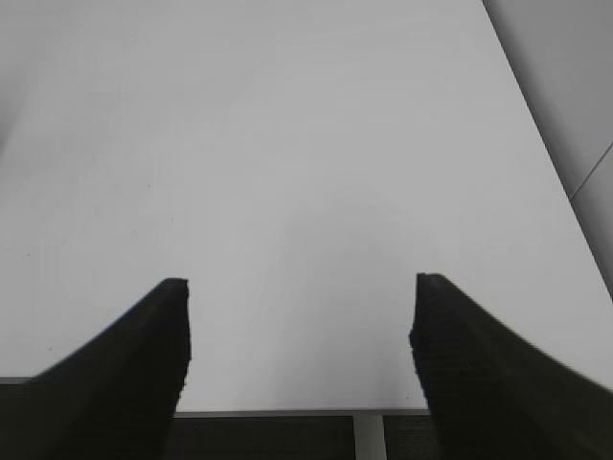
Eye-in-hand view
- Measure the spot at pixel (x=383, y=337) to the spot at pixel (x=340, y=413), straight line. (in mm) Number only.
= 63
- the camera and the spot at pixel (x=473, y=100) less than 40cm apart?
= No
